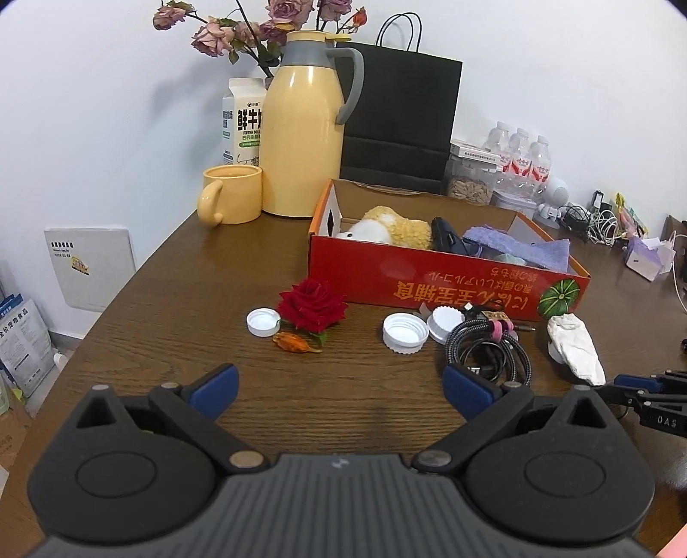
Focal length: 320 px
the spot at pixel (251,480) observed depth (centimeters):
5.2
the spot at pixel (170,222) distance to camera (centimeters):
78.3
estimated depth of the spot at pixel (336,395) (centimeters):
23.0
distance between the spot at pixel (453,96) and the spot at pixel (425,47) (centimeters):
17.9
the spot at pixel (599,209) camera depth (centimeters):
71.1
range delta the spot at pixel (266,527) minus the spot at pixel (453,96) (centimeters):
-48.6
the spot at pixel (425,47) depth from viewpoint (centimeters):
56.5
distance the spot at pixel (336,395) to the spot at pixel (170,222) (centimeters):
76.9
